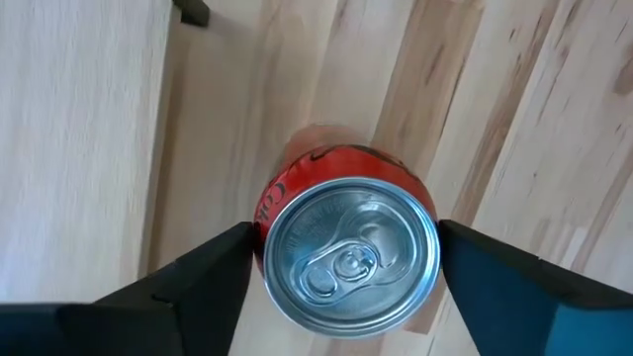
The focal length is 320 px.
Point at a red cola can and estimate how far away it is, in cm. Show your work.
Position in the image: (348, 252)
Opposite edges: (261, 195), (434, 281)
Apparent size = √((434 - 261)² + (281 - 195)²) = 193 px
Actual size ≈ 6.2 cm
Distance from the camera = focal length × actual size / apparent size = 320 × 6.2 / 193 = 10.3 cm
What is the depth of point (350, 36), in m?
0.194
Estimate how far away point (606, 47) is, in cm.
20.2
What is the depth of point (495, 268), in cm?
7.6
